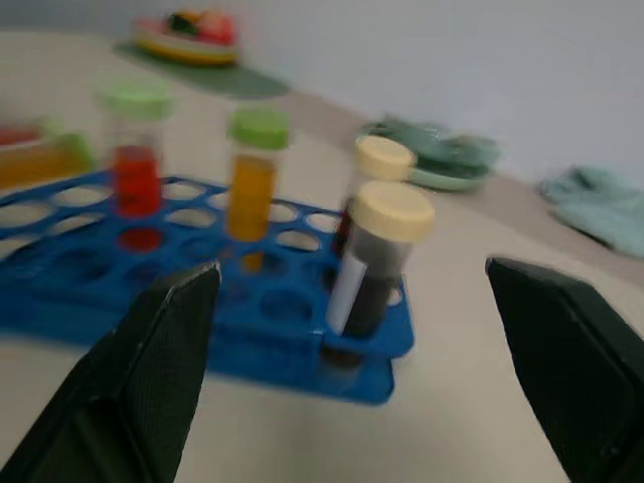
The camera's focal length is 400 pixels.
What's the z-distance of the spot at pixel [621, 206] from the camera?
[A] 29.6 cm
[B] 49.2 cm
B
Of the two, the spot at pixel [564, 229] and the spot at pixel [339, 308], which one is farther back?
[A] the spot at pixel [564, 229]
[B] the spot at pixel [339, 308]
A
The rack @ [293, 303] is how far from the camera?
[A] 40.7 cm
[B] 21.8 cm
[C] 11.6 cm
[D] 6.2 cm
B
